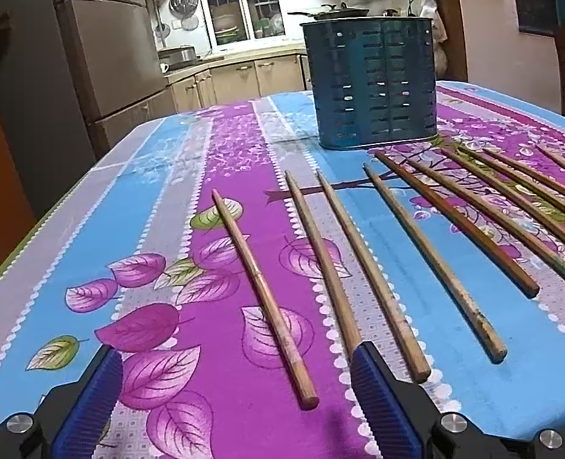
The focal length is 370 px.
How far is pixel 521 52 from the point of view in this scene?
1.416 m

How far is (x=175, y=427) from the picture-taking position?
0.433 ft

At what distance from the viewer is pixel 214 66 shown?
3.012 metres

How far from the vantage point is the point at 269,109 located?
65.4 centimetres

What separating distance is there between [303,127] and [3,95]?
2.906 feet

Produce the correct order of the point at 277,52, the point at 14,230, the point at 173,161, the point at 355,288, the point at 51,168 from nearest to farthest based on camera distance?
the point at 355,288 → the point at 173,161 → the point at 14,230 → the point at 51,168 → the point at 277,52

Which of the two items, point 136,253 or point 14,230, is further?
point 14,230

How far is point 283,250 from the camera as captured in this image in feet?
0.784

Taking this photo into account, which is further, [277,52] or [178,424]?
[277,52]

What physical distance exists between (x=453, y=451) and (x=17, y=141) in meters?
1.153

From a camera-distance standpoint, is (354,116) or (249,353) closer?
(249,353)

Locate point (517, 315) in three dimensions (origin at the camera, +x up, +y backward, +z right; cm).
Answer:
(-4.1, -15.9, 12.2)

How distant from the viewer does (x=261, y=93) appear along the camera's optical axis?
3.141 m

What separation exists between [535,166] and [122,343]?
15.39 inches

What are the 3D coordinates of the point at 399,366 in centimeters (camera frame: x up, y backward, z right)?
(-5.8, -14.8, 5.2)

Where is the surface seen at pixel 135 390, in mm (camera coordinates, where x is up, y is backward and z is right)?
(-74, -150, -67)

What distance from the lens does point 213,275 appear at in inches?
8.87

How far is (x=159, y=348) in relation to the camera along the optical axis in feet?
0.569

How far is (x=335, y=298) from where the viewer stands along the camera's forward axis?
0.186 meters

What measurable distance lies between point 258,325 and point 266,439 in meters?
0.065

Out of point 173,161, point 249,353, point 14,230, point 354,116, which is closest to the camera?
point 249,353

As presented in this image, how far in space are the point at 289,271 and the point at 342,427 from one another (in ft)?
0.351

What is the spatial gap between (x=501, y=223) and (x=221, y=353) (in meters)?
0.205
